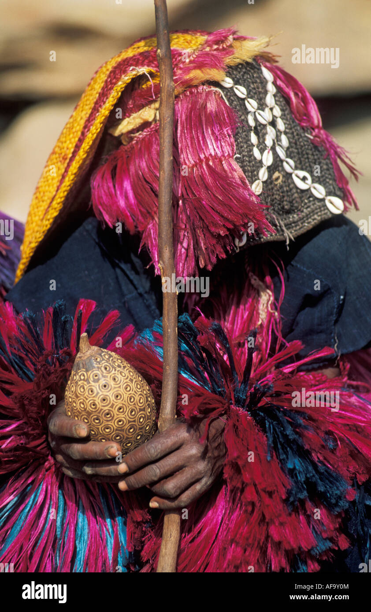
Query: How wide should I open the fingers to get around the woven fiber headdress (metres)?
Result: Around 0.299 metres across.
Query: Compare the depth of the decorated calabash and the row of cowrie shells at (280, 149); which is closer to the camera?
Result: Looks like the decorated calabash.
